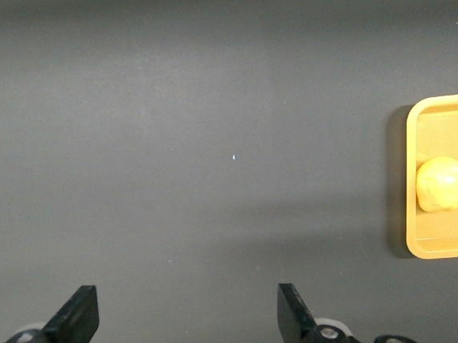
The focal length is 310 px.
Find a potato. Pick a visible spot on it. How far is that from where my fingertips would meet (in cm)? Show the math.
Where the fingertips would meet: at (188, 304), depth ≈ 16.4 cm
Potato: at (438, 185), depth ≈ 47.3 cm
Ahead = object depth − fingertip depth = 47.3 − 16.4 = 30.9 cm
Right of the fingertips ≈ 36.7 cm
Down from the fingertips ≈ -6.6 cm
Straight-line distance = √(ahead² + right² + down²) = √(30.9² + 36.7² + (-6.6)²) = 48.4 cm
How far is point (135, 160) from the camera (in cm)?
53.5
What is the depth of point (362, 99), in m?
0.502
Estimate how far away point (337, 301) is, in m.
0.560
